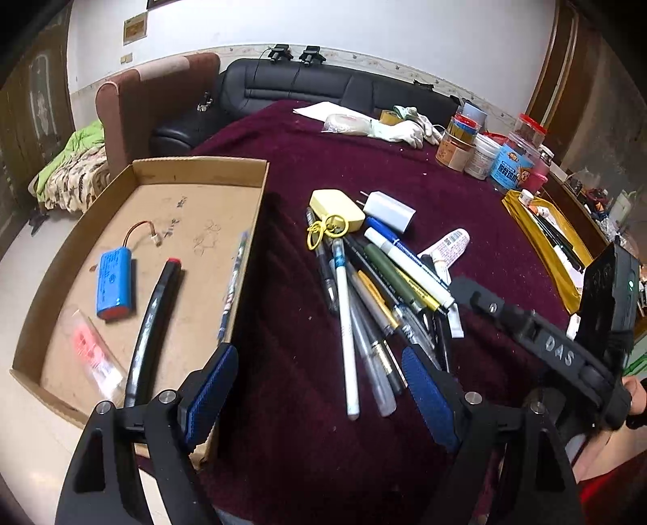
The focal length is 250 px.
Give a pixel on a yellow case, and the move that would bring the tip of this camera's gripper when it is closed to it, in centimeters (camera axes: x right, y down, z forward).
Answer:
[337,209], offset (2.0, -11.3, 14.4)

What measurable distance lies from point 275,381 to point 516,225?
562 mm

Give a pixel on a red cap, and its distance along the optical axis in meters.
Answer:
[174,260], 0.189 meters

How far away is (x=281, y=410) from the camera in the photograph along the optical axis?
15.2 cm

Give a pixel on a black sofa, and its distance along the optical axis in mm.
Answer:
[303, 85], 1176 mm

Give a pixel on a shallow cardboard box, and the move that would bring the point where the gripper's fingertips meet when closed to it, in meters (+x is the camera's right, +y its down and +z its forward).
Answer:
(202, 170), offset (-0.149, -0.173, 0.140)

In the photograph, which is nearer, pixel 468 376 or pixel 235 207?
pixel 468 376

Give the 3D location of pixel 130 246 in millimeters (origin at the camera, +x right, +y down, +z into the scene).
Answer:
(-198, -34, 204)

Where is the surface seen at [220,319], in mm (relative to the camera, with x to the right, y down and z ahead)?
(-77, 32, 180)

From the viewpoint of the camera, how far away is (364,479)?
0.127 m

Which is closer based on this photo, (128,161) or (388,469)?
(388,469)

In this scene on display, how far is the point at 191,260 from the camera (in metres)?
0.208

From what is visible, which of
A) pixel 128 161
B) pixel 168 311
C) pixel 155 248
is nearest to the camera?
pixel 168 311

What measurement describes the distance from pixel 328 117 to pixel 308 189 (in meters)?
0.320

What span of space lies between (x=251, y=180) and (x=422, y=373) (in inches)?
11.22

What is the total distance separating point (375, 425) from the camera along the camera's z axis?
6.08 inches

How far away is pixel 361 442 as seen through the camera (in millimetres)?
145

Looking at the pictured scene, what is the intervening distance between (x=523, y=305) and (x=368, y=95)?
1.495m

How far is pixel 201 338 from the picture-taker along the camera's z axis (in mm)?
168

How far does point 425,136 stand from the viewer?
569 mm

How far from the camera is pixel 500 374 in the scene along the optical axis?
194mm

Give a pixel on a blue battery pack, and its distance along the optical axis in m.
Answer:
[116,282], 0.158 m

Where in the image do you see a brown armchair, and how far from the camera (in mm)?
(161, 101), 891 mm
